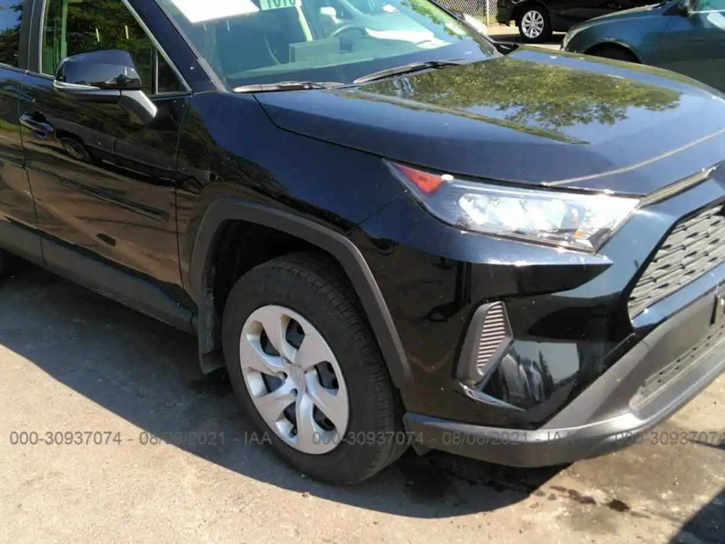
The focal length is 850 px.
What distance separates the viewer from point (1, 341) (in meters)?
4.36

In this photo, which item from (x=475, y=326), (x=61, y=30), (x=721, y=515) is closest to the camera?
(x=475, y=326)

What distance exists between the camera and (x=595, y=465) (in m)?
3.21

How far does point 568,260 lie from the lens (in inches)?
96.0

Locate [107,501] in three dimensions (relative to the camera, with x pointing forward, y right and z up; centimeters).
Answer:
(307, -93, -83)

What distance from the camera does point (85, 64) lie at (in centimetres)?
302

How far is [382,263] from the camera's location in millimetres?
2538

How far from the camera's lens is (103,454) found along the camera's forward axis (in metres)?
3.36

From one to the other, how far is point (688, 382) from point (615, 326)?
0.49 metres

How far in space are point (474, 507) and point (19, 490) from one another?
168 cm

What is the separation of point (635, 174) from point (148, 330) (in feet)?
8.94

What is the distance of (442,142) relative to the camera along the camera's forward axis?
8.39 ft

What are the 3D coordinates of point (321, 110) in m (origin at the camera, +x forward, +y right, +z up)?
(2.81, -0.14, 0.54)

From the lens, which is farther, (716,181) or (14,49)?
(14,49)

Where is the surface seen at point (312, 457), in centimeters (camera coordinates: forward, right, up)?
(304, -18, -65)

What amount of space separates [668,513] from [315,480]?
119 cm

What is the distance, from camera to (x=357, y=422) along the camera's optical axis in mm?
2794

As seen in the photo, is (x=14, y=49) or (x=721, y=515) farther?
(x=14, y=49)

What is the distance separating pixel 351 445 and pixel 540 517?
0.68 metres

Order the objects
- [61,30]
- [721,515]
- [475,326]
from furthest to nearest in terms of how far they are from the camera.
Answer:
[61,30] > [721,515] > [475,326]

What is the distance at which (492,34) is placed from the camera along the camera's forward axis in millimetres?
16288

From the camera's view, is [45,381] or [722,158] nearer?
[722,158]

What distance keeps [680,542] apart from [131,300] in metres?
2.28
